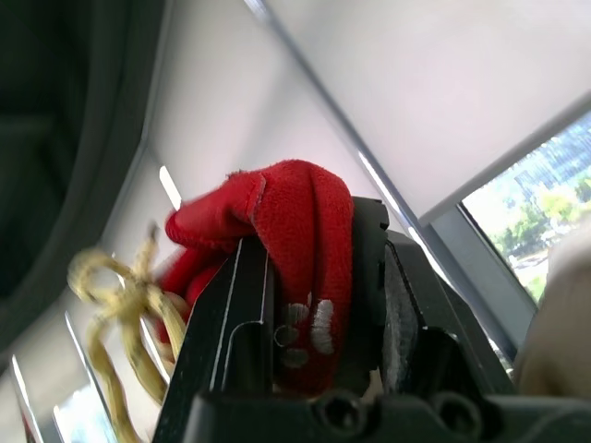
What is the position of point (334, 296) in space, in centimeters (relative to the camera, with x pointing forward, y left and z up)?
(7.7, -0.8, -1.6)

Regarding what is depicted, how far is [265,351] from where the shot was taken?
0.210ft

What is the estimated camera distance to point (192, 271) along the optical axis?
0.340ft

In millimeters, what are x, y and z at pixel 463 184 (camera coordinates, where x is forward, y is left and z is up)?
(892, -418, 96)

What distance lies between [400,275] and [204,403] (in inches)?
1.71

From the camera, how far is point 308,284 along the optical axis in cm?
7.7

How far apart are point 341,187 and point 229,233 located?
0.029m

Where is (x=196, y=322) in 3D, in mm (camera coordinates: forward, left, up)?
(66, 18, -18)

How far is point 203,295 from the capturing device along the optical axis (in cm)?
7.1

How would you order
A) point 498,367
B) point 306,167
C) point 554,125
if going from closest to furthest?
point 498,367 → point 306,167 → point 554,125

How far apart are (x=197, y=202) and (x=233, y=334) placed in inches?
1.79

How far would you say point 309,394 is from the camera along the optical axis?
0.079 m

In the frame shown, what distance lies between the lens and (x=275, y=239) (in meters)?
0.076

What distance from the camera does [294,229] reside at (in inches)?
3.02

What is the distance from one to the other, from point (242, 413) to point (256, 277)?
28 millimetres

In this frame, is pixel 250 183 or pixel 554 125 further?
pixel 554 125

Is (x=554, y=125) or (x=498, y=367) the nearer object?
(x=498, y=367)

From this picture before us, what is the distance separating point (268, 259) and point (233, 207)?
15 millimetres

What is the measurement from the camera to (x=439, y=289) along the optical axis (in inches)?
2.73

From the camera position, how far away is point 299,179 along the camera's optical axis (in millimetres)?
81

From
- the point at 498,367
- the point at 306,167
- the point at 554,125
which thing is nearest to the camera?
the point at 498,367

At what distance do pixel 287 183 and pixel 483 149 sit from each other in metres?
0.899
